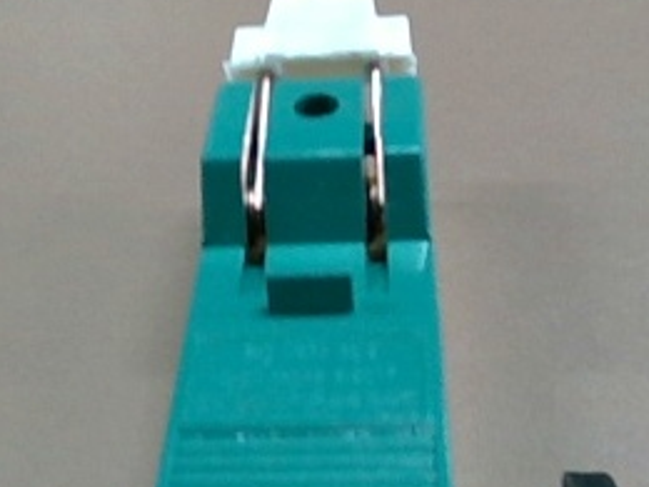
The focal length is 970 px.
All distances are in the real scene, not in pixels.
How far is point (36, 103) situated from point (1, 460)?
0.421 feet

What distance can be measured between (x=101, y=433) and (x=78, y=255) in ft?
0.18

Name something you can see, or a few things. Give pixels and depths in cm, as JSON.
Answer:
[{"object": "load switch", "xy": [308, 403], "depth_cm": 15.1}]

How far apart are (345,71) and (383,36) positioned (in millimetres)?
11

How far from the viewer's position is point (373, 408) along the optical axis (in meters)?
0.15

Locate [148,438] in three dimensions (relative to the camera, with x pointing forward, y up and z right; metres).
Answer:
(0.188, -0.037, -0.033)

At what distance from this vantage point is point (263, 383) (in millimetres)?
155

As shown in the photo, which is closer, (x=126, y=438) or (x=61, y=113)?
(x=126, y=438)

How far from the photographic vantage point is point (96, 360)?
0.671 feet

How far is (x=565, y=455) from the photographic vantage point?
0.18 m

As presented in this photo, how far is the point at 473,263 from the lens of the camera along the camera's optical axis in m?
0.22

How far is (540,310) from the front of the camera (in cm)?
20.5

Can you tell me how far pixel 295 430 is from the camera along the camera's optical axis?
0.485 feet

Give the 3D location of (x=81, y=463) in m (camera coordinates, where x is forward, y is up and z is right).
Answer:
(0.185, -0.041, -0.045)

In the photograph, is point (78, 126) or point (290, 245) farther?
point (78, 126)

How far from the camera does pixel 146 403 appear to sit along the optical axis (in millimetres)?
195

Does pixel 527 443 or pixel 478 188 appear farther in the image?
pixel 478 188

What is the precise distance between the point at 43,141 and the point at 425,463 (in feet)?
0.55
